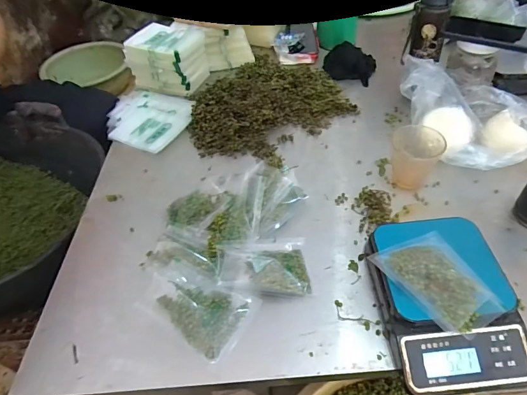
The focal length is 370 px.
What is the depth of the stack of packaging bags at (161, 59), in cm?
83.9
